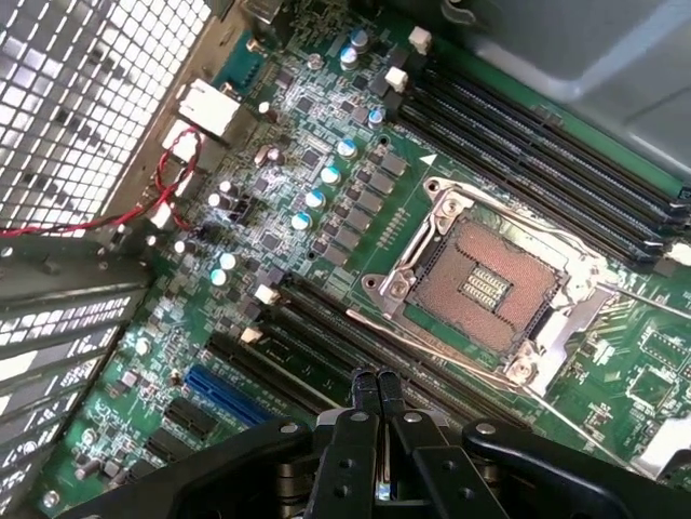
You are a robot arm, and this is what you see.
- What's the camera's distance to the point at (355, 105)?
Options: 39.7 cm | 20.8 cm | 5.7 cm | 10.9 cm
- 20.8 cm
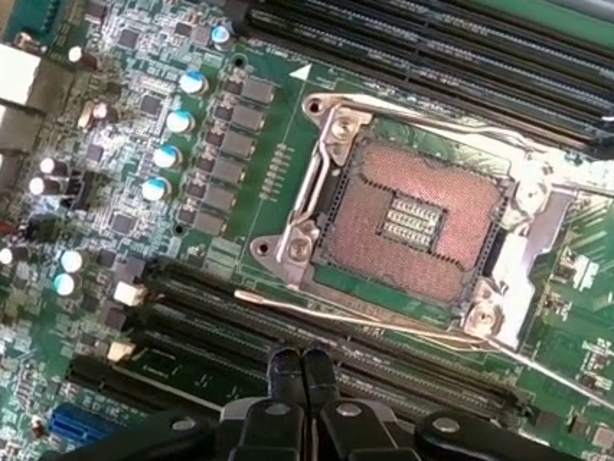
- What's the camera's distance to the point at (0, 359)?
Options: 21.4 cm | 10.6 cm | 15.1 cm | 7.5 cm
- 21.4 cm
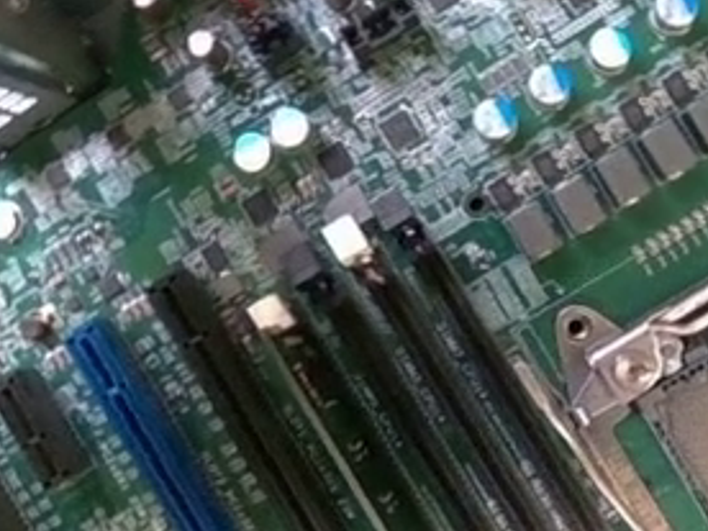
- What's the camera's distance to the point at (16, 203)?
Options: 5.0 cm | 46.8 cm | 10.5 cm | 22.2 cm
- 22.2 cm
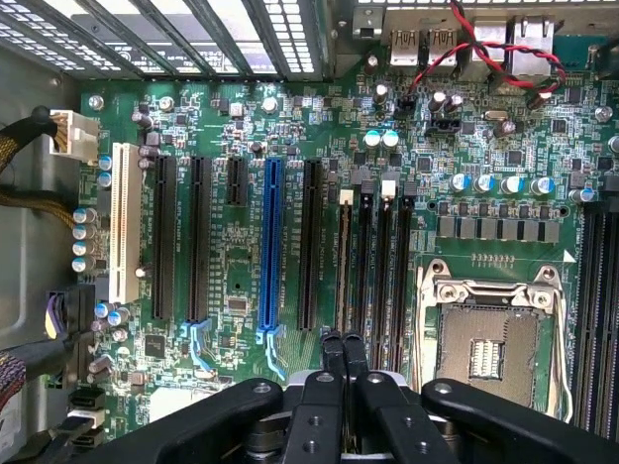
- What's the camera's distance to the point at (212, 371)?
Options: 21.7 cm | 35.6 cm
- 21.7 cm
